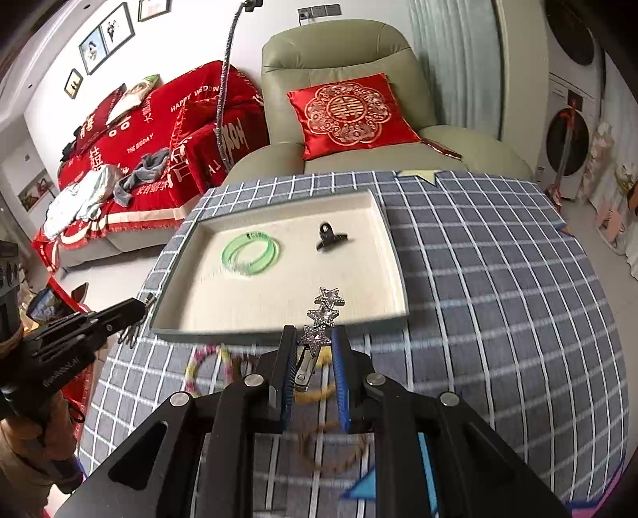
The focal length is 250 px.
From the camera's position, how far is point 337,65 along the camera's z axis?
798mm

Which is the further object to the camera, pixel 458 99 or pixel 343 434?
pixel 458 99

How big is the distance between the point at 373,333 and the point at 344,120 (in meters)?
0.774

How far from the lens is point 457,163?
0.565m

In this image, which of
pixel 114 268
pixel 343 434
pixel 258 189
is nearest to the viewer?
pixel 343 434

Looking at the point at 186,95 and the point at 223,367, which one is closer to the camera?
the point at 223,367

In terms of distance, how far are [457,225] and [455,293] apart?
12.2cm

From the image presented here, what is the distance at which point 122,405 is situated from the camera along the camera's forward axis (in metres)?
0.215

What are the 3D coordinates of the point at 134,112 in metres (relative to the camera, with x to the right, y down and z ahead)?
(-1.254, -1.126, 1.103)

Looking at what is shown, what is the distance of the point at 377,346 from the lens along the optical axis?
222mm

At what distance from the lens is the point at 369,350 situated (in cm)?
22.2

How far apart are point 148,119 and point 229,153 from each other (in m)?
0.921

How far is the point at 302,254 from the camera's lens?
31.8cm

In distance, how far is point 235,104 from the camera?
1.097 meters

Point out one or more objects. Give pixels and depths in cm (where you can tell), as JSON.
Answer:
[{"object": "glossy green bangle", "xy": [250, 252]}, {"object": "glittery star-shaped hair clip", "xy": [324, 315], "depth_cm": 13.8}, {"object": "cream felt tray", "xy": [399, 279], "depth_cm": 23.3}]

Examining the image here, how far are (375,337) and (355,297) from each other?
5.2 centimetres

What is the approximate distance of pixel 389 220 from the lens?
336mm

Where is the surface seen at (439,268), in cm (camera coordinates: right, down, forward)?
(15.1, -0.4, 26.5)
